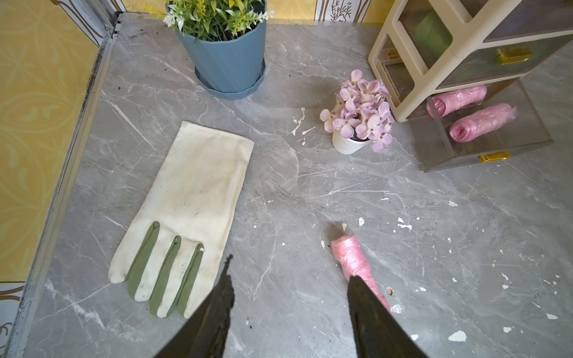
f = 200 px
To reach the pink roll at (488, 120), which way would the white pot at (347, 146) need to slide across the image, right or left?

right

Direction check: does moving the white-and-green glove to the pink roll mean going left or right in the image?

right

Answer right or left: where is the blue pot at (229, 62) relative to the white pot at (347, 146) in the photo?

left

